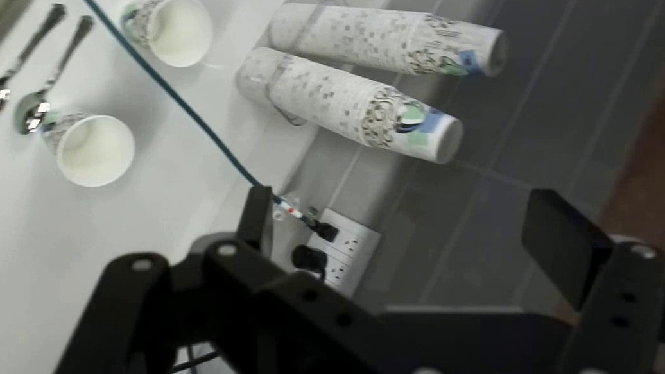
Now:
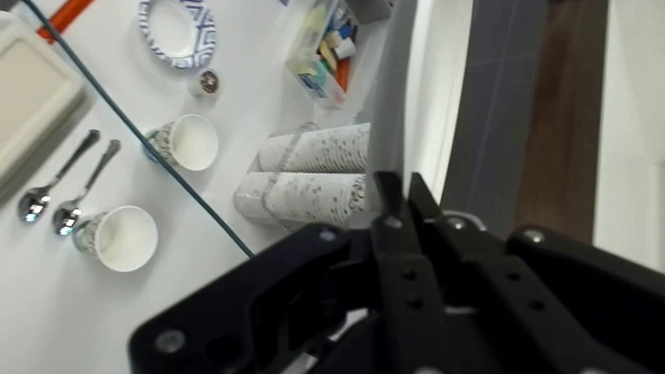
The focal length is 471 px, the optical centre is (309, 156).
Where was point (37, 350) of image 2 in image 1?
[19, 244]
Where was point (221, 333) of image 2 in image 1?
on the gripper
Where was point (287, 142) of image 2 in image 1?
[305, 16]
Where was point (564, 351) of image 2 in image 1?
on the gripper
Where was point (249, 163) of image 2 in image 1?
[257, 38]
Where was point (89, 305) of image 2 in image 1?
[72, 199]
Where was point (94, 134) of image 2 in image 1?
[59, 9]
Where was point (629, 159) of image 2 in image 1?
out of view
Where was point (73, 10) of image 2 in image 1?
out of view
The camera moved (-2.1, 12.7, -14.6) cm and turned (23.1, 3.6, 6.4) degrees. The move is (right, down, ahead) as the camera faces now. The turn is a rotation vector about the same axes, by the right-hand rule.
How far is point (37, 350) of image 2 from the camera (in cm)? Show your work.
Same point in image 1: (19, 244)
Lens distortion: small
Corrected for the turn = (19, 244) rotated by (-23.1, -3.6, -6.4) degrees = (-63, 526)
Disparity in y = 526 − 350 = 176 px
Pixels from centre = 526 − 156 = 370 px
Depth = (focal length × move down − pixels from centre × move ahead) ÷ disparity = (471 × 12.7 − 370 × (-14.6)) ÷ 176 = (5981.7 − (-5402)) ÷ 176 = 11383.7 ÷ 176 = 64.7 cm
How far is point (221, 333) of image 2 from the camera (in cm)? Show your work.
Same point in image 1: it moves with the camera, so can't triangulate
Depth by eye ≈ 8.8 cm
